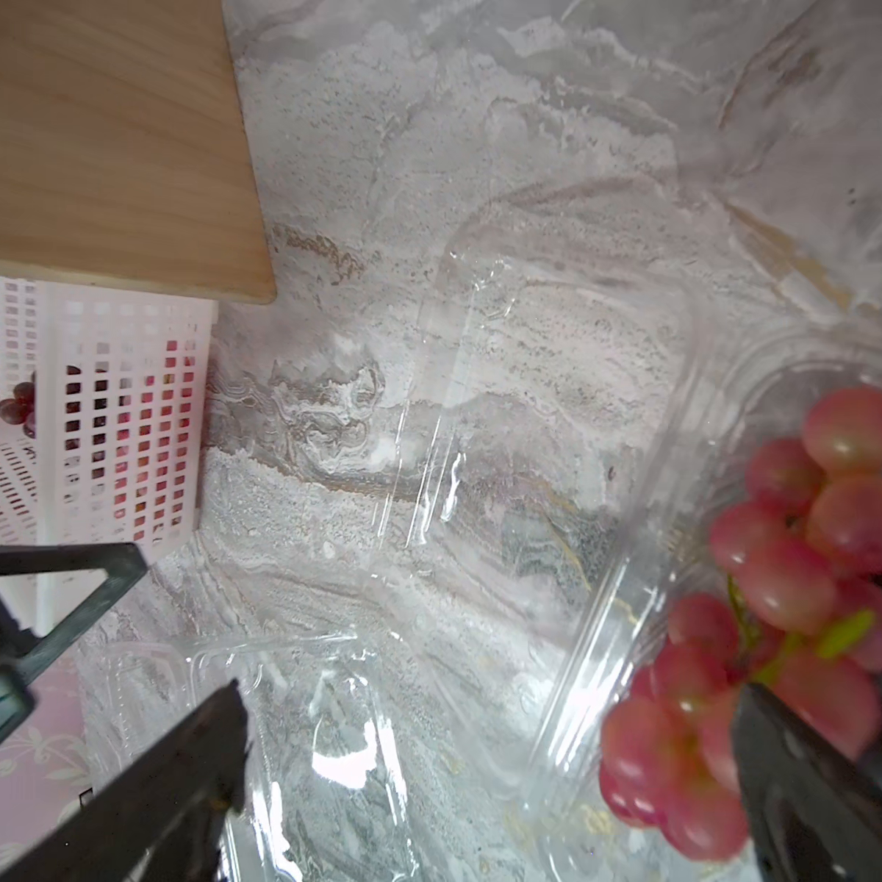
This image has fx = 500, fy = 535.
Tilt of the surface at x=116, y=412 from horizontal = 73°
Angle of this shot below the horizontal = 50°
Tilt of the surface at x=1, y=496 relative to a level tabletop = 77°
